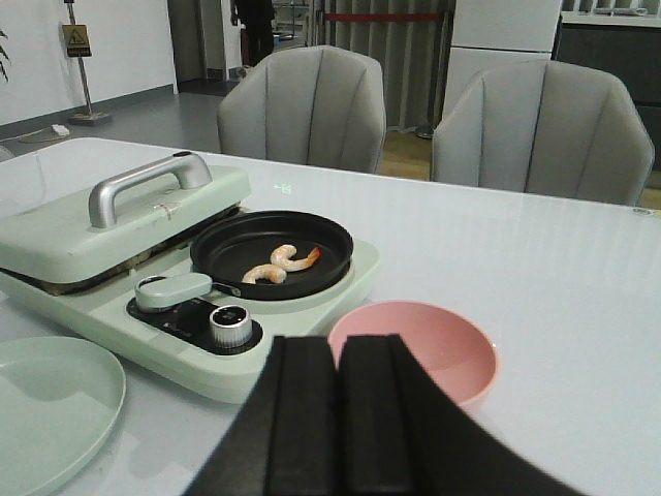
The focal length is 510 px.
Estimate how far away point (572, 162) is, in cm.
118.4
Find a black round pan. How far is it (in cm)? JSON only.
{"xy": [240, 243], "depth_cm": 56.2}
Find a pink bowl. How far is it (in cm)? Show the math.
Location: (458, 355)
Opposite edges: (342, 318), (496, 374)
Size in pixels = sqrt((496 - 342)^2 + (374 - 318)^2) = 164 px
Physical size: about 12.8 cm
Distance from the camera = focal length * physical size / size in pixels = 510 * 12.8 / 164 = 39.8 cm
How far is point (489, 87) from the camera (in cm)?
122.4
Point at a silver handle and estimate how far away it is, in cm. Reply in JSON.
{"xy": [187, 165], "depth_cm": 53.3}
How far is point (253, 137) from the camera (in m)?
1.415
